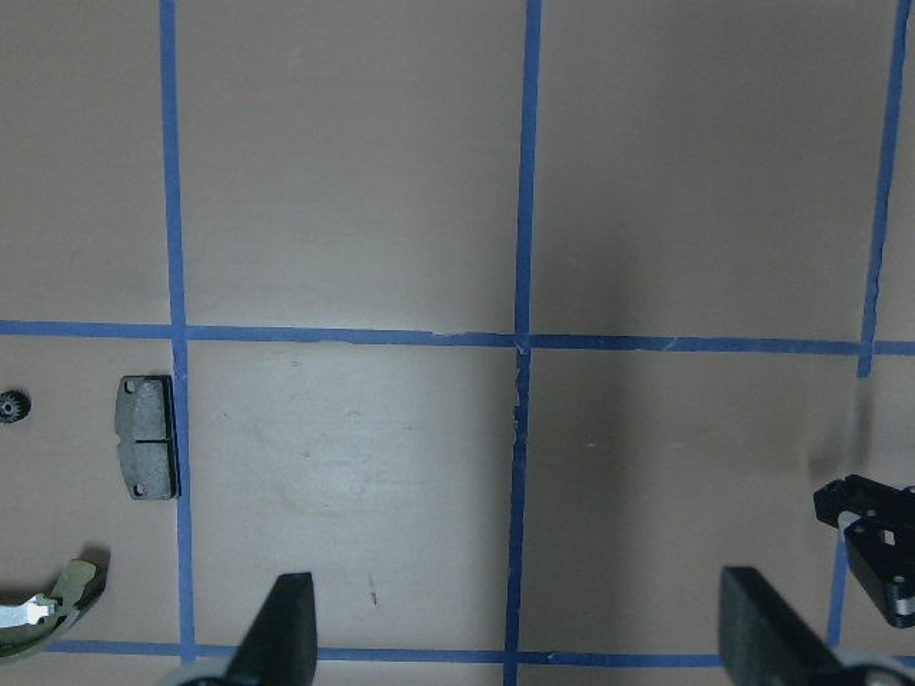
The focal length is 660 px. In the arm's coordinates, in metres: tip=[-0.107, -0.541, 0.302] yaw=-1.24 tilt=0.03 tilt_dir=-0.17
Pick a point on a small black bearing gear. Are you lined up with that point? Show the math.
Small black bearing gear: pixel (15, 400)
Going straight down, the gripper lands at: (476, 388)
Error right in the picture ≈ -0.322 m
Error up in the picture ≈ -0.002 m
Picture right, in the arm's axes = (cos(yaw), sin(yaw)) = (cos(-1.24), sin(-1.24)) = (0.325, -0.946)
Picture up, in the arm's axes = (-sin(yaw), cos(yaw)) = (0.946, 0.325)
Move = error right × picture right + error up × picture up = -0.322 × (0.325, -0.946) + (-0.002) × (0.946, 0.325) = (-0.107, 0.304) m
New position = tip + move = (-0.107, -0.541) + (-0.107, 0.304) = (-0.214, -0.237) m
Length of the move = √((-0.107)² + 0.304²) = 0.322 m
Lined up (within 0.02 m)? 0.322 ≥ 0.02, so no
